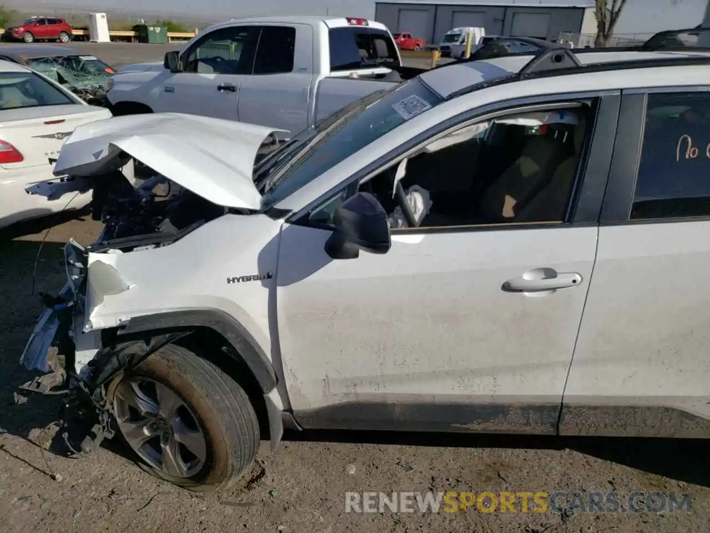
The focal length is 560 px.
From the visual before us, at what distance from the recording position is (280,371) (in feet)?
7.99

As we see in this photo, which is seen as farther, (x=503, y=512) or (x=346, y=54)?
(x=346, y=54)

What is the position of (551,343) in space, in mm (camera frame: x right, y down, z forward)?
(803, 314, 2283)

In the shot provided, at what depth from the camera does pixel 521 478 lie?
2.76 metres

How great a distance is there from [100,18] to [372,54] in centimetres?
3990

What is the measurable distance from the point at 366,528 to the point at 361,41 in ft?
19.0

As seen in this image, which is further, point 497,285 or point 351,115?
point 351,115

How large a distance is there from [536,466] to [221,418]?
160cm

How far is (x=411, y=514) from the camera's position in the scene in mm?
2572

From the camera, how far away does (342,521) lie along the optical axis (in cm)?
254

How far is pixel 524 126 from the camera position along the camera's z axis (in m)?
2.63

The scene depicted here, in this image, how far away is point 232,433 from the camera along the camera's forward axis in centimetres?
247

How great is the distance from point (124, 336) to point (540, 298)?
173cm

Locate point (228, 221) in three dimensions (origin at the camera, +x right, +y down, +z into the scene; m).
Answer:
(-0.54, -0.19, 2.37)

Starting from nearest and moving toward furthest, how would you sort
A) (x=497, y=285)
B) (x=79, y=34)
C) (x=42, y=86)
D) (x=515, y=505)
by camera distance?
(x=497, y=285), (x=515, y=505), (x=42, y=86), (x=79, y=34)

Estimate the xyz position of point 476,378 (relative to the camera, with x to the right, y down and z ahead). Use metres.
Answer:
(0.52, 0.48, 2.39)

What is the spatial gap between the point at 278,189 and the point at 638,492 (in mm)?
2234

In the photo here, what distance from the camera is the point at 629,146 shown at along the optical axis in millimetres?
2201

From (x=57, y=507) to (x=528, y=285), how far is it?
7.64 ft

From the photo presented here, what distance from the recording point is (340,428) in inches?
104

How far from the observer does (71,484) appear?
107 inches

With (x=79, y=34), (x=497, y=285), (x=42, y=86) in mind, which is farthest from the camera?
(x=79, y=34)
